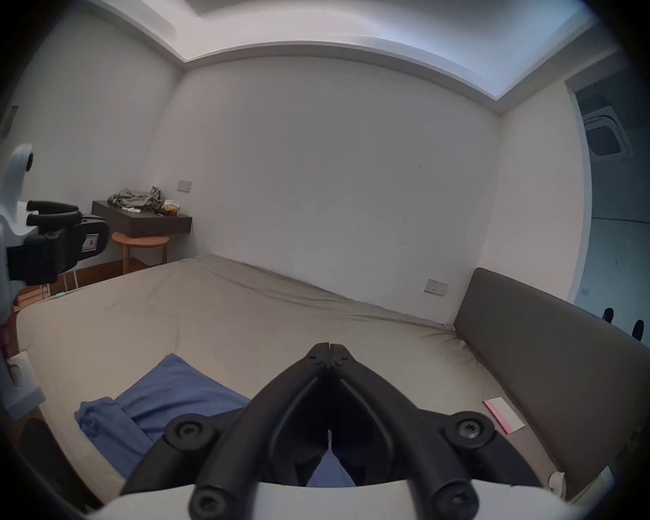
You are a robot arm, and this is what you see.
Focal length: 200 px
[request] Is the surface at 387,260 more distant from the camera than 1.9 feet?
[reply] yes
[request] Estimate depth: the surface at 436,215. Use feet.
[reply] 4
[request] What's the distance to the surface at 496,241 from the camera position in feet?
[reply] 4
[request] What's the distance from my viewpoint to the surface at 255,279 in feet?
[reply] 4
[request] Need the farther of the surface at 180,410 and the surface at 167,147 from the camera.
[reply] surface at 167,147
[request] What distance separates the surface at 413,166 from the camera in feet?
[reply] 4
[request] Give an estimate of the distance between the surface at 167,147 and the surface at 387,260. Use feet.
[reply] 7
